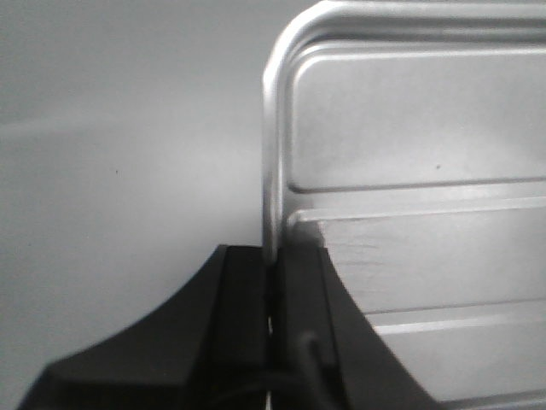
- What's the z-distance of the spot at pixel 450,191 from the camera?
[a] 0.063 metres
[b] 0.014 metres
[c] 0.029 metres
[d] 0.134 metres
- [d] 0.134 metres
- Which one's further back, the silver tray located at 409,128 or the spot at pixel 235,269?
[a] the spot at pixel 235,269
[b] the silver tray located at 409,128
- [b] the silver tray located at 409,128
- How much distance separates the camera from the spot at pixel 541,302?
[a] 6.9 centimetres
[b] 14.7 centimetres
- [b] 14.7 centimetres
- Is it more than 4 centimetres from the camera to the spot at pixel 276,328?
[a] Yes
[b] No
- [a] Yes
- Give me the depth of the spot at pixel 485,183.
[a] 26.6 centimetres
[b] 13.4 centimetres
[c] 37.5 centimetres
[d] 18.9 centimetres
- [b] 13.4 centimetres
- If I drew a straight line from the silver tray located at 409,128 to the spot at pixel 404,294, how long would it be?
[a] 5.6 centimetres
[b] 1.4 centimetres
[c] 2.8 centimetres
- [a] 5.6 centimetres
